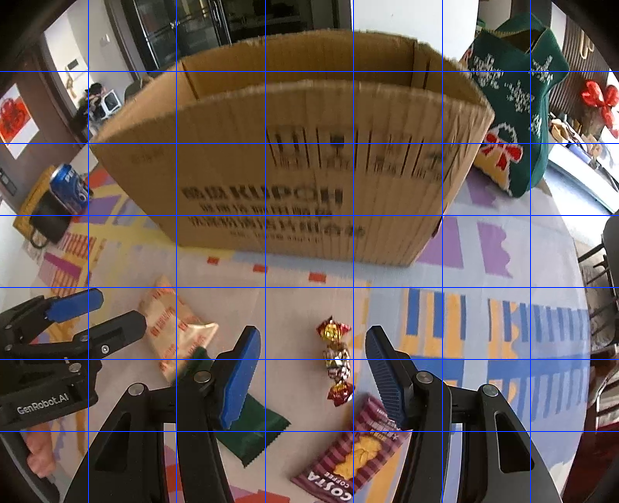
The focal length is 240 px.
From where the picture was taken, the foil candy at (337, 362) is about 5.7 inches away.
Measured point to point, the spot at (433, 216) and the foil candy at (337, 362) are 4.2 inches apart.
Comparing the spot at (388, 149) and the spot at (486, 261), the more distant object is the spot at (486, 261).
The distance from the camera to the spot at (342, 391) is 5.5 inches.
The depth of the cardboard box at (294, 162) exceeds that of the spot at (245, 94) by 1.3 inches.
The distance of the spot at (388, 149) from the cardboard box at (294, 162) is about 1.7 inches.
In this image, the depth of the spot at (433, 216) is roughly 4.7 inches.
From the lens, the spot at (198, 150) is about 3.8 inches away.
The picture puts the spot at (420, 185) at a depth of 3.9 inches.
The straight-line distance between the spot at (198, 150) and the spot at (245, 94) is 1.7 inches.
